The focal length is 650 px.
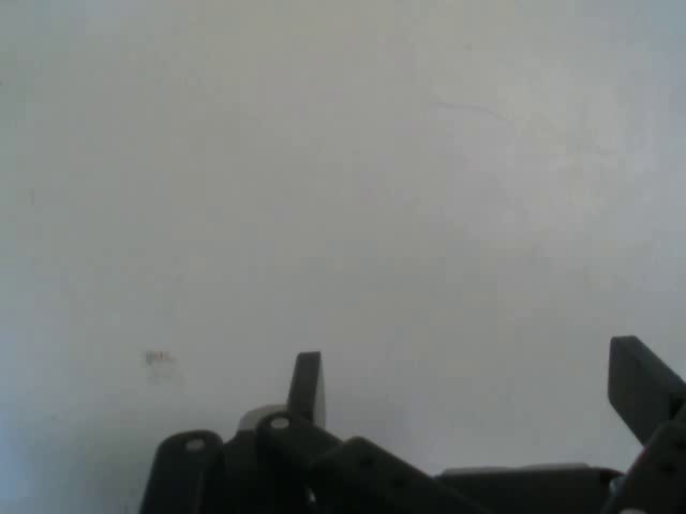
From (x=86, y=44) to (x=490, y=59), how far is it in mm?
224

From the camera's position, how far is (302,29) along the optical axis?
0.364 m

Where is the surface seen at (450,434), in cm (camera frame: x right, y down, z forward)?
(6.0, 9.9, 36.3)

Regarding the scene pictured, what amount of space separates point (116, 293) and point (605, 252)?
0.273 meters

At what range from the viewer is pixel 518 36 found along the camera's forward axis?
36.8 cm

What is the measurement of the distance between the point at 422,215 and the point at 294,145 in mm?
82

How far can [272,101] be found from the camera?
0.363 m

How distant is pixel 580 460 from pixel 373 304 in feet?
0.474

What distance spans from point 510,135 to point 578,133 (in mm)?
38

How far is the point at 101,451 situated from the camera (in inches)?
14.05

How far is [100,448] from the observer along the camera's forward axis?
357mm

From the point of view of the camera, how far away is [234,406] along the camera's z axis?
1.179ft

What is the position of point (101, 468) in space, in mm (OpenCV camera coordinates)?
(-132, 116, 357)

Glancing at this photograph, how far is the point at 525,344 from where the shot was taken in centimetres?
36.5

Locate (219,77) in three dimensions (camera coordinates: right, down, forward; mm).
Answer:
(-69, -100, 362)

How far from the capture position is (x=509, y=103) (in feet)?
1.206

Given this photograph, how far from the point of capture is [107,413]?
357 millimetres

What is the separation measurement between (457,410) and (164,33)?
10.45 inches
